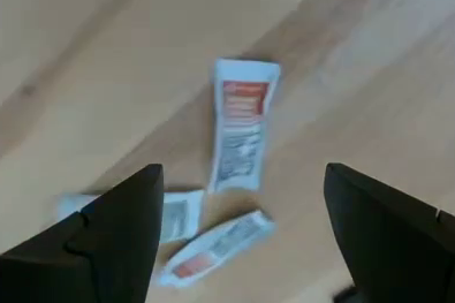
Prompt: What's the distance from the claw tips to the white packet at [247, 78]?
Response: Something like 4.3 cm.

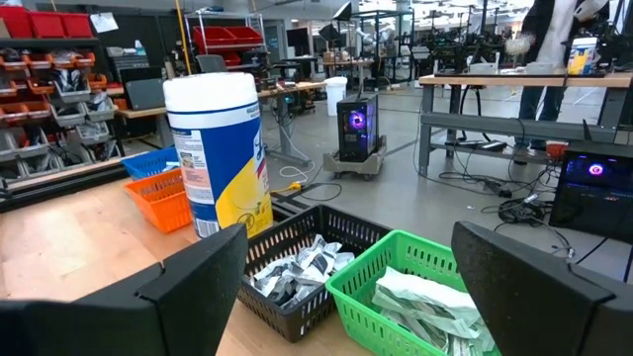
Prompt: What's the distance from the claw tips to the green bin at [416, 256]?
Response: Something like 23.1 cm.

